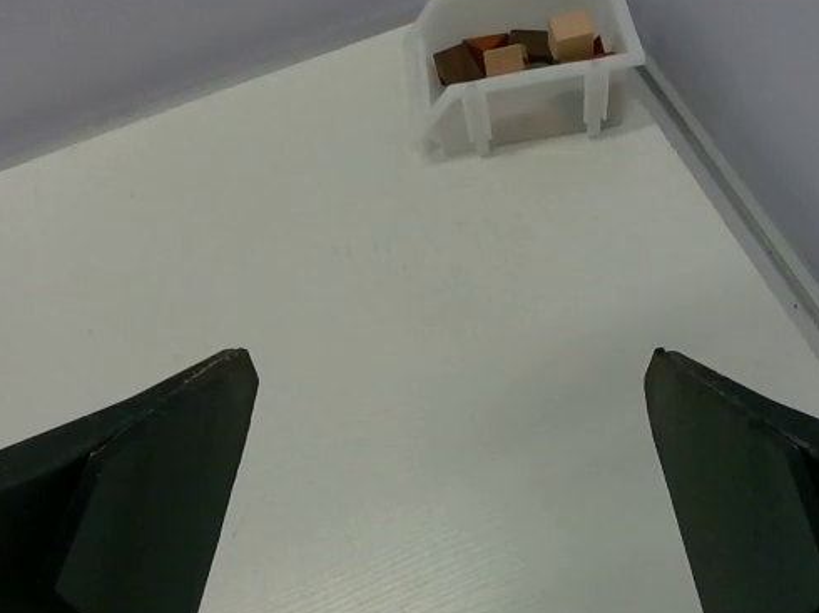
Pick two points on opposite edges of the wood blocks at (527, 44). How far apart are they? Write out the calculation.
Real span ~ 13.3 cm
Endpoints: (435, 62), (595, 32)
Apparent span = sqrt((595 - 435)**2 + (62 - 32)**2) = 163 px
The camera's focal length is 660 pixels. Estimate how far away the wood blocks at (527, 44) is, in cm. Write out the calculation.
Depth = focal length * real span / apparent span = 660 * 13.3 / 163 = 53.9 cm
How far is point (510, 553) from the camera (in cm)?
38.5
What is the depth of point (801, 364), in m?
0.414
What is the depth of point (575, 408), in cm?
42.3
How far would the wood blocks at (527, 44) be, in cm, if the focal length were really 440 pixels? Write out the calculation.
Depth = focal length * real span / apparent span = 440 * 13.3 / 163 = 35.9 cm
